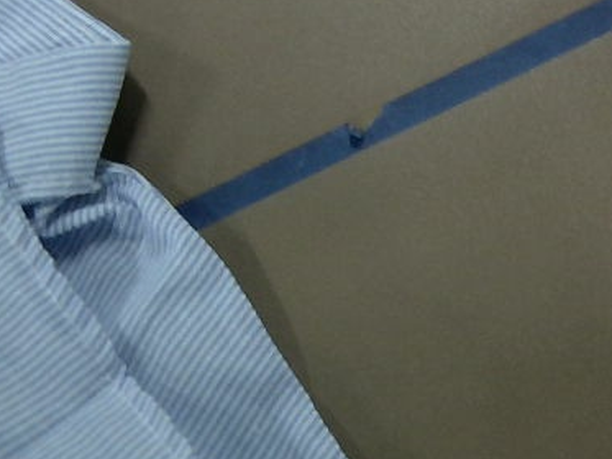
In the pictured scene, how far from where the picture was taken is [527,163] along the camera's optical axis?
8.13 inches

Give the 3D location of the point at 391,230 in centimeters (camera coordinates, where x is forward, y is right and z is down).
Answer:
(21.2, 2.4, 0.0)

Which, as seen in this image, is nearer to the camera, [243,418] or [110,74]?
[243,418]

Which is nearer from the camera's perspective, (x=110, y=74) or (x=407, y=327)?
(x=407, y=327)

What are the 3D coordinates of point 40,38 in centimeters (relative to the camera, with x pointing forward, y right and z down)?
(24.2, -8.0, -5.8)

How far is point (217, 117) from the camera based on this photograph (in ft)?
0.762

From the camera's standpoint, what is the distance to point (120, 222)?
8.85 inches

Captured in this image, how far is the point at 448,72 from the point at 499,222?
0.152ft

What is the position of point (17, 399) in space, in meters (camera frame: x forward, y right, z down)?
(0.208, -0.077, 0.045)

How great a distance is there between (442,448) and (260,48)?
0.422 ft

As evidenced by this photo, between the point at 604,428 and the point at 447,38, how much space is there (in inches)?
4.61

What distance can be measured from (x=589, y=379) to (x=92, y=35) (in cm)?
17.4

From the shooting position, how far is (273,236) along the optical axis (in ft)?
0.723

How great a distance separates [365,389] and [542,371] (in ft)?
0.156

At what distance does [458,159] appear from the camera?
0.212 m

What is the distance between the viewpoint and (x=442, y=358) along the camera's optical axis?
7.92 inches

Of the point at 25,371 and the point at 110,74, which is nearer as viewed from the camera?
the point at 25,371

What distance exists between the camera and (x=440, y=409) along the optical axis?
198mm

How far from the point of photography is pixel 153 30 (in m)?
0.243

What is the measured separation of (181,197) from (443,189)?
78mm

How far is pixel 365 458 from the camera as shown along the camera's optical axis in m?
0.201
